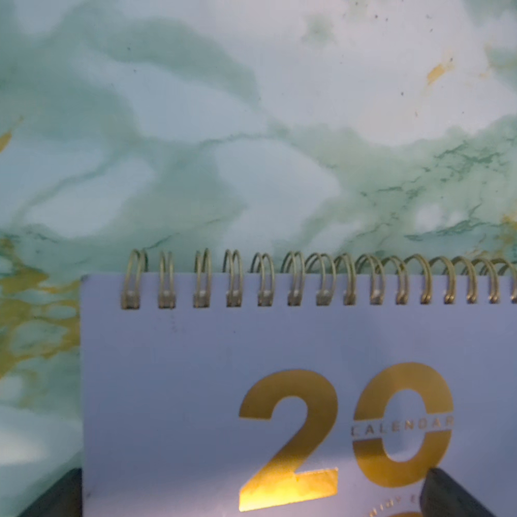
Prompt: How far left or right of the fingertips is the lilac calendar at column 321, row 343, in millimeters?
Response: 21 millimetres right

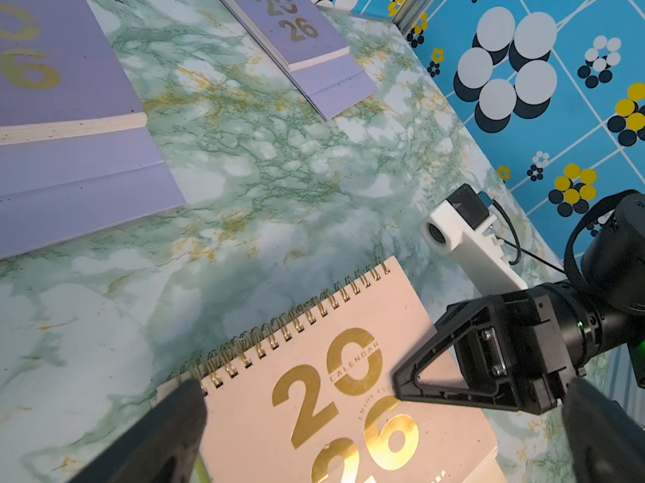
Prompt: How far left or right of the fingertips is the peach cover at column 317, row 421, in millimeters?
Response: 34 millimetres left

